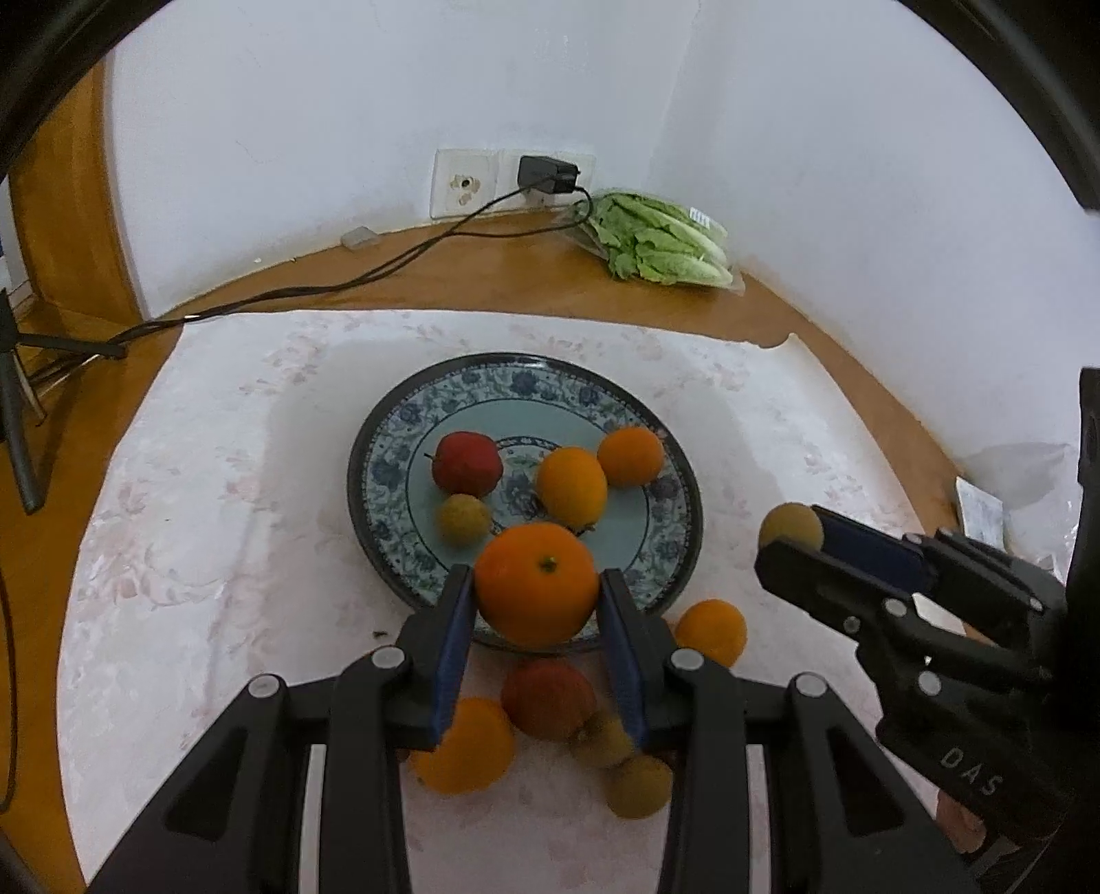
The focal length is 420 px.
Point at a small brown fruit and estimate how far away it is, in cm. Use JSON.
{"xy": [466, 520], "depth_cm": 16.9}
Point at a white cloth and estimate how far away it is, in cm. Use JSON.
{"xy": [207, 551], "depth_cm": 15.3}
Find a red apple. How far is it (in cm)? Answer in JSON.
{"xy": [548, 699], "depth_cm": 12.9}
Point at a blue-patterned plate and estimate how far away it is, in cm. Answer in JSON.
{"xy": [386, 441], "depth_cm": 20.0}
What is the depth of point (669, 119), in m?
0.493
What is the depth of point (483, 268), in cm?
36.8
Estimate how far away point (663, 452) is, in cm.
21.1
